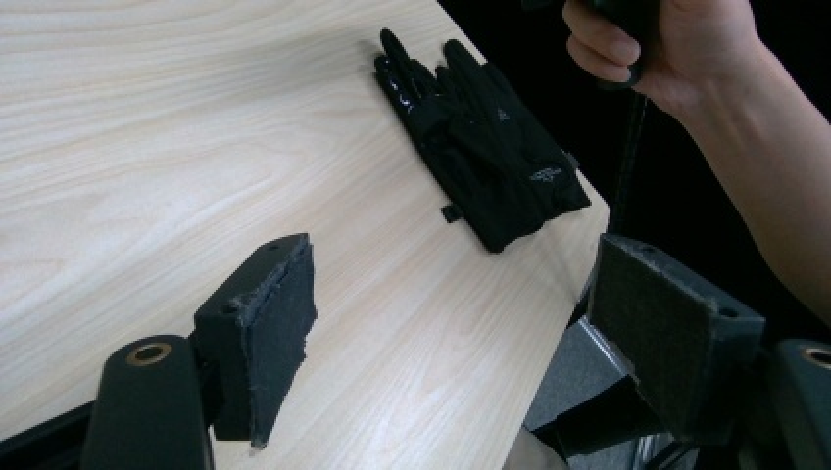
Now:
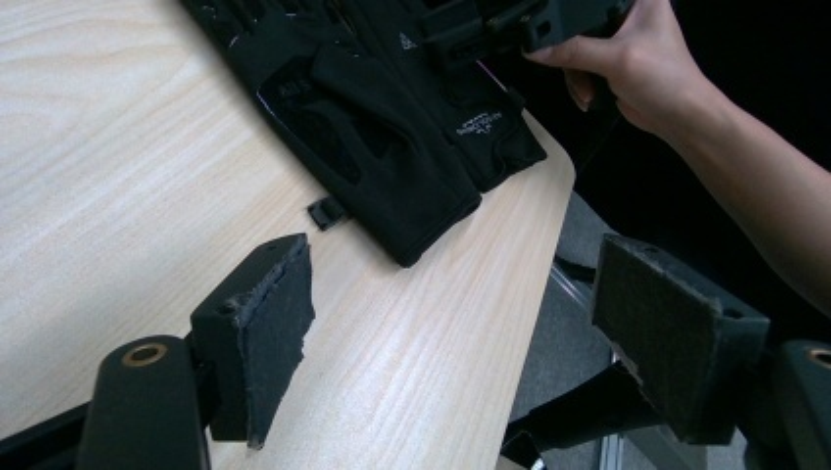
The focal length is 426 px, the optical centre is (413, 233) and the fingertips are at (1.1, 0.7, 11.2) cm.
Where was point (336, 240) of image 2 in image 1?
[456, 230]
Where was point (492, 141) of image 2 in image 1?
[553, 188]
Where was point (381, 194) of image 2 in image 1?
[484, 207]
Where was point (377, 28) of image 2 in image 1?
[484, 106]
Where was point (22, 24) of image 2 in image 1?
[313, 94]
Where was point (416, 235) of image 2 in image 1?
[502, 236]
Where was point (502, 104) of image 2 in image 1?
[562, 164]
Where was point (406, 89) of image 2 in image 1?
[500, 146]
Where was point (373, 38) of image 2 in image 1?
[482, 112]
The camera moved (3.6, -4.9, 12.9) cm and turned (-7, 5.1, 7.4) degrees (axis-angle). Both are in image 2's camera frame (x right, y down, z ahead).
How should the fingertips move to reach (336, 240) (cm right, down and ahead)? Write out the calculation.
Match in image 1: (456, 230)
Lens distortion: small
With the camera's turn undone = (456, 230) rotated by (7, -5.1, -7.4) degrees = (414, 175)
Parallax in x = 414 − 336 = 78 px
Pixels from centre = 414 − 413 = 1 px
Depth = (focal length × move right − pixels from centre × move ahead) ÷ parallax = (426 × 3.6 − 1 × 12.9) ÷ 78 = (1533.6 − 12.9) ÷ 78 = 1520.7 ÷ 78 = 19.5 cm
Right of the camera = (x − centre x) × depth ÷ focal length = (336 − 413) × 19.5 ÷ 426 = -3.5 cm
Down from the camera = (y − centre y) × depth ÷ focal length = (240 − 233) × 19.5 ÷ 426 = 0.3 cm
Offset = (right, down, depth) − fingertips = (-3.5, 0.3, 19.5) − (1.1, 0.7, 11.2) = (-4.6, -0.4, 8.3) cm
Would the fingertips close on that exact spot? no
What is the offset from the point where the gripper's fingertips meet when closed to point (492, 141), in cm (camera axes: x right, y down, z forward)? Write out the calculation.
Match in image 1: (553, 188)
Lens distortion: small, but the parallax is too slight for a reliable depth
Estimated depth ≈ 28.6 cm
Right of the camera = (x − centre x) × depth ÷ focal length = (492 − 413) × 28.6 ÷ 426 = 5.3 cm
Down from the camera = (y − centre y) × depth ÷ focal length = (141 − 233) × 28.6 ÷ 426 = -6.2 cm
Offset = (right, down, depth) − fingertips = (5.3, -6.2, 28.6) − (1.1, 0.7, 11.2) = (4.2, -6.9, 17.4) cm
Would the fingertips close on that exact spot? no
